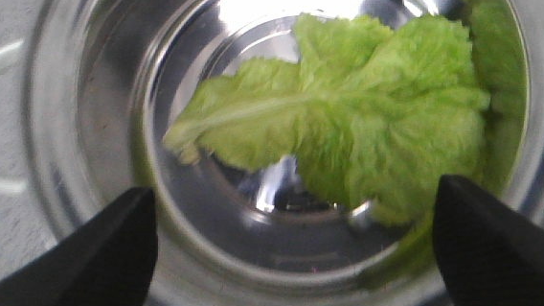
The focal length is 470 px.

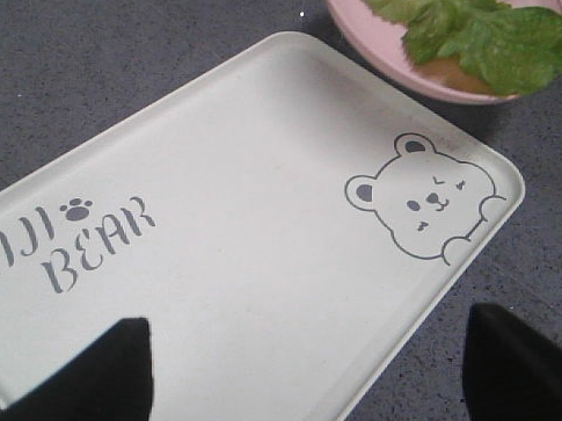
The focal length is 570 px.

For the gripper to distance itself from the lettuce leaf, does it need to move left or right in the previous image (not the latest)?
Left.
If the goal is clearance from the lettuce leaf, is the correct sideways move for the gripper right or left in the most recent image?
Left.
